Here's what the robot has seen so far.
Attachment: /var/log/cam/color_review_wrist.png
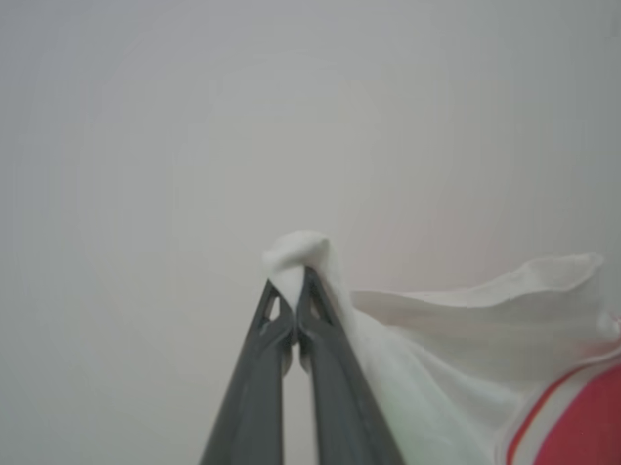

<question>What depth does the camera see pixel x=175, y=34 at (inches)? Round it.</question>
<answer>13 inches.</answer>
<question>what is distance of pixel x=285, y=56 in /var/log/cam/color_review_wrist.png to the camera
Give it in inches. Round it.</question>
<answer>14 inches.</answer>
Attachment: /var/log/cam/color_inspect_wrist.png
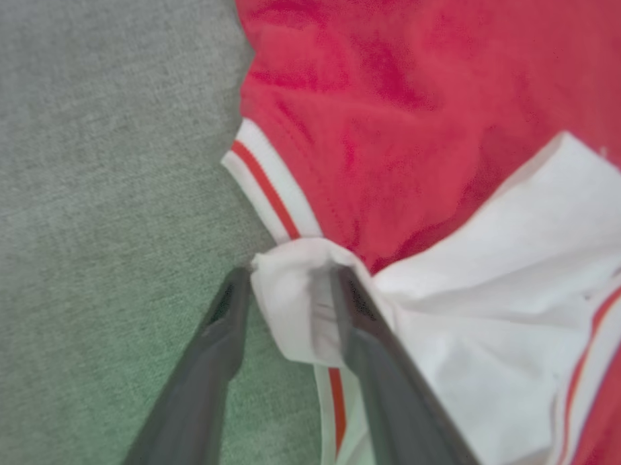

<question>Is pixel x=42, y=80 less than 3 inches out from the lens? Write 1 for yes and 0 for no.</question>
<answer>0</answer>
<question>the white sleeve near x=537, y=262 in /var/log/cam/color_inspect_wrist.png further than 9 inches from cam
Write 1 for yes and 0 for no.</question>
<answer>0</answer>
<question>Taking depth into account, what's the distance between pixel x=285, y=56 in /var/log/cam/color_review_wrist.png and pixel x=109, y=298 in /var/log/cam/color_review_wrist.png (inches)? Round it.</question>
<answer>13 inches.</answer>
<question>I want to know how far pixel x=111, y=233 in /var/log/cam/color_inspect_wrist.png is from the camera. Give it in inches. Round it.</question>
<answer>4 inches.</answer>
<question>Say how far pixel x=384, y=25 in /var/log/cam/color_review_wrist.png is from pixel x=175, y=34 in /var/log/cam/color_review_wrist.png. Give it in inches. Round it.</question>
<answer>9 inches.</answer>
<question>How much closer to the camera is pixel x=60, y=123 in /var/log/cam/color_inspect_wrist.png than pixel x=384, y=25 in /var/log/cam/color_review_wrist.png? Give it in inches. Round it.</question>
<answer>11 inches.</answer>
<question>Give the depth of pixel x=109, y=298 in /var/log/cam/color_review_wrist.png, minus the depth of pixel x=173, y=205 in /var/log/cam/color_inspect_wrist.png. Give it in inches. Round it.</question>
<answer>10 inches.</answer>
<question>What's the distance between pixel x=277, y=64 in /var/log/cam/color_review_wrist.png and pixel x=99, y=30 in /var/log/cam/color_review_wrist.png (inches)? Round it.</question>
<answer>8 inches.</answer>
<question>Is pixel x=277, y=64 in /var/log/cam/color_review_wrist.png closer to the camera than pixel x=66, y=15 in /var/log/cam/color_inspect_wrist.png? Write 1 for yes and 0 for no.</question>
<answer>0</answer>
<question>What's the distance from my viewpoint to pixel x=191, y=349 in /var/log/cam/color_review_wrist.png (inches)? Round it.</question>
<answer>14 inches.</answer>
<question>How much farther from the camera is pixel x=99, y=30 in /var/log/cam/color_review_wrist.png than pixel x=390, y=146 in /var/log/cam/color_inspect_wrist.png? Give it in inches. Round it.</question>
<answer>9 inches.</answer>
